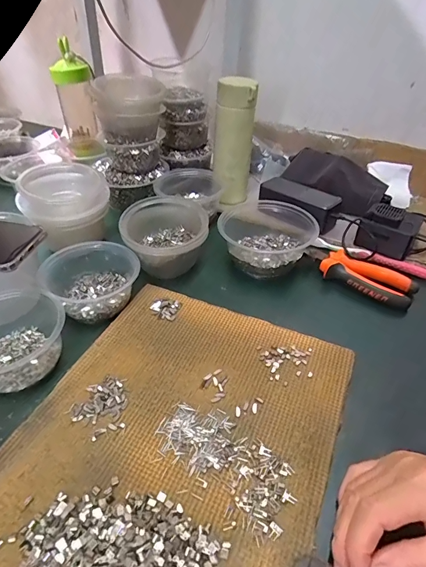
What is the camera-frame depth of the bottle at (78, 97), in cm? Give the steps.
Edges: (62, 35), (92, 157)
Actual span across the line of sight ≈ 25.3 cm
Span in pixels = √((92 − 62)² + (157 − 35)²) = 126 px
Focal length ≈ 370 px
Depth = focal length × actual span / span in pixels = 370 × 25.3 / 126 = 74.3 cm
